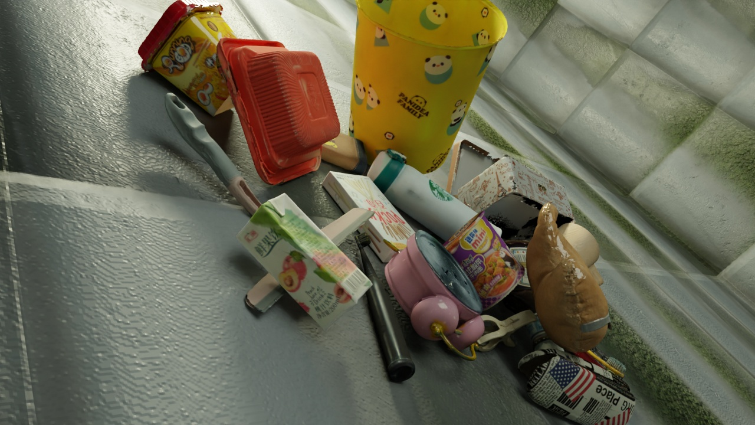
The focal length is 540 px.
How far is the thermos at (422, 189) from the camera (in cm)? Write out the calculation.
Edge pixels: (373, 160), (460, 228)
True span across the view ≈ 17.1 cm
Span in the image = √((460 − 373)² + (228 − 160)²) = 110 px
Distance = focal length × true span ÷ span in the image = 540 × 17.1 ÷ 110 = 83.9 cm
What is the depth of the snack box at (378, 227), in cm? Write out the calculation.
Edge pixels: (331, 171), (395, 253)
True span across the view ≈ 14.3 cm
Span in the image = √((395 − 331)² + (253 − 171)²) = 104 px
Distance = focal length × true span ÷ span in the image = 540 × 14.3 ÷ 104 = 74.2 cm
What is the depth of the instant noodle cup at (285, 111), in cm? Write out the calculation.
Edge pixels: (232, 38), (284, 182)
True span across the view ≈ 19.8 cm
Span in the image = √((284 − 232)² + (182 − 38)²) = 153 px
Distance = focal length × true span ÷ span in the image = 540 × 19.8 ÷ 153 = 69.9 cm
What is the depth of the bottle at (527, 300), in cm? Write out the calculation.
Edge pixels: (509, 240), (532, 346)
True span across the view ≈ 15.5 cm
Span in the image = √((532 − 509)² + (346 − 240)²) = 108 px
Distance = focal length × true span ÷ span in the image = 540 × 15.5 ÷ 108 = 77.5 cm
